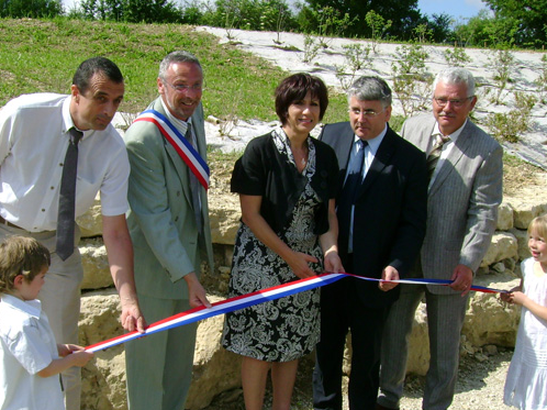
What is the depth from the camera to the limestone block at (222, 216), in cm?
482.0
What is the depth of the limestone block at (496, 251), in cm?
552.7
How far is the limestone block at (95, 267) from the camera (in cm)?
456.6
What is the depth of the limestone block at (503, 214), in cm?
564.5
